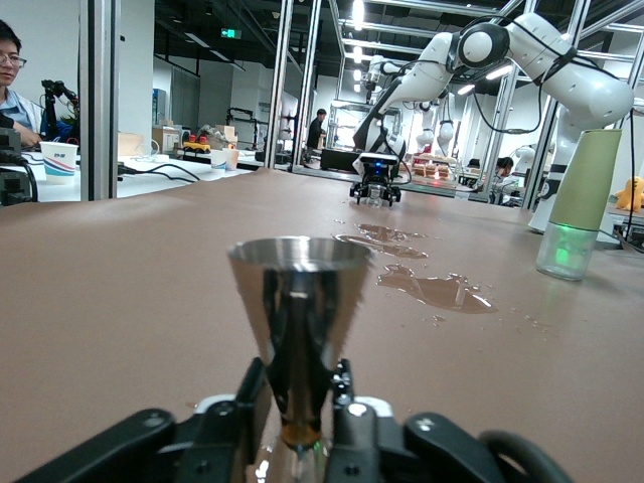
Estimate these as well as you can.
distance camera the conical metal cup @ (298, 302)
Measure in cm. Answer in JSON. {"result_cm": 11.1}
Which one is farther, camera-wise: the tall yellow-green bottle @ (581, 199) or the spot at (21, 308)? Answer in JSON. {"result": "tall yellow-green bottle @ (581, 199)"}
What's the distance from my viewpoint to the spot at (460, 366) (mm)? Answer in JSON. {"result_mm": 310}
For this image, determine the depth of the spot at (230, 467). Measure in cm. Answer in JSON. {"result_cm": 8.6}
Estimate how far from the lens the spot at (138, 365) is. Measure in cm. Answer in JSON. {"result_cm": 25.1}
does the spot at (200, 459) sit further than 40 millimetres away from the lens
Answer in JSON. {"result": true}
